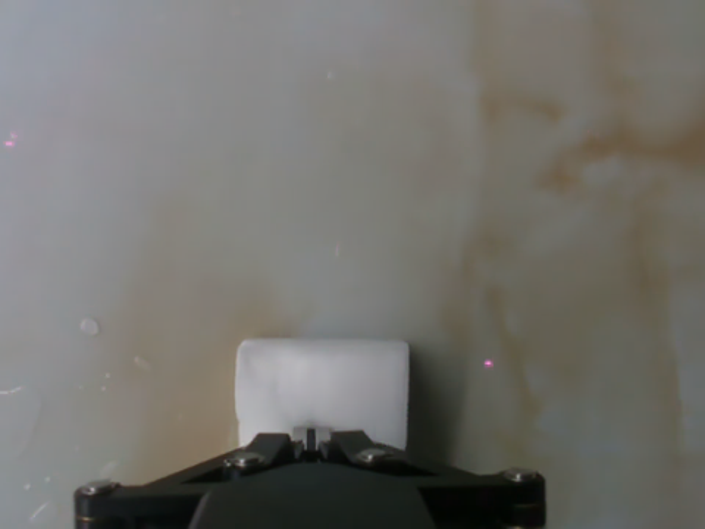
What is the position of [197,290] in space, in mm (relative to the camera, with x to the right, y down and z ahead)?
(-66, 11, 279)

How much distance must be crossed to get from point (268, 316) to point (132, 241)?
0.215 ft

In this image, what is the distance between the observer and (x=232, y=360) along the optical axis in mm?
280

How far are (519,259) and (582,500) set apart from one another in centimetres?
10.5

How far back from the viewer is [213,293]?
0.280 m

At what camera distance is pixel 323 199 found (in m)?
0.282

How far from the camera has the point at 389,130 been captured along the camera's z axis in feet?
0.928

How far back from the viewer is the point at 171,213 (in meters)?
0.278

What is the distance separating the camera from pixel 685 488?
11.41 inches

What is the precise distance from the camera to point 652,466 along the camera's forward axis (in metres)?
0.289

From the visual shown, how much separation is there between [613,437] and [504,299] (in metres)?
0.074

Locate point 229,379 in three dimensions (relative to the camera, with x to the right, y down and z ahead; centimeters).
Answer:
(-5.2, 4.9, 28.0)

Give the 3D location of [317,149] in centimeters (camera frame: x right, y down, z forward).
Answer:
(-1.5, -4.9, 28.1)

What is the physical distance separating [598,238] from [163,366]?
0.192 metres

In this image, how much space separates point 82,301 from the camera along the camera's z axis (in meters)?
0.277

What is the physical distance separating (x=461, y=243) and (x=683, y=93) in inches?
4.46

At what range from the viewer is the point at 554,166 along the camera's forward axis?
0.940ft

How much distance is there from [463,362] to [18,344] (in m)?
0.189
